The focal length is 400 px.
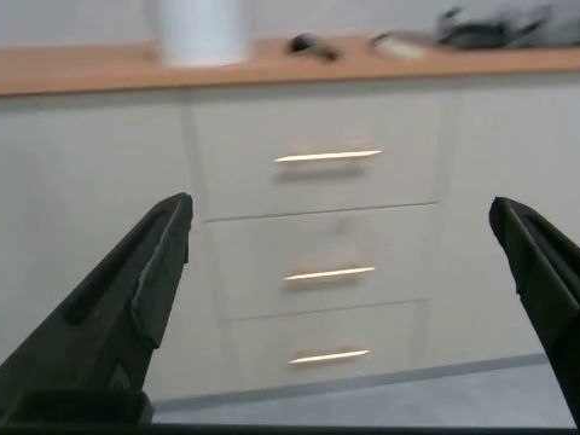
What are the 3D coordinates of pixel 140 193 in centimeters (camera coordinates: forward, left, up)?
(60.3, 22.1, 3.5)

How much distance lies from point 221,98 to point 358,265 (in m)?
0.359

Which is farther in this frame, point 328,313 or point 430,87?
point 328,313

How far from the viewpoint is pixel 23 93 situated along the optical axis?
515 mm

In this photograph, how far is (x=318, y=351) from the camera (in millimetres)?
798

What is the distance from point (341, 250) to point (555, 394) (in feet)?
2.265

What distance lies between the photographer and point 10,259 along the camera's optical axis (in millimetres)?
648

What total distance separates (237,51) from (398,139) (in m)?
0.259

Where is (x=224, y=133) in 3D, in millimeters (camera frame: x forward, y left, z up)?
(561, 91, 118)

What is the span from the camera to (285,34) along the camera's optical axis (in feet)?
3.299

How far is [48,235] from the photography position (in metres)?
0.629

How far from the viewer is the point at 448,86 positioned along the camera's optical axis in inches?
21.52

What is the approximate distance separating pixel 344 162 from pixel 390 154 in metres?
0.071

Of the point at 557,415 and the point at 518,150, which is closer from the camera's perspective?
the point at 518,150

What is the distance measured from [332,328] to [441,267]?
23.6 centimetres

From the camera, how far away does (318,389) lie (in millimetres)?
929

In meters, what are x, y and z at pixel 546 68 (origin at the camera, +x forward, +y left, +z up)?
(0.529, -0.359, 0.209)

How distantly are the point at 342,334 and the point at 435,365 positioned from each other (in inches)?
9.64

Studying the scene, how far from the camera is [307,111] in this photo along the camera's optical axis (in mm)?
551

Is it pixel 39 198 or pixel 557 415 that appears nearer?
pixel 39 198

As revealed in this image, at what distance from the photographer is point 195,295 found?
2.323ft
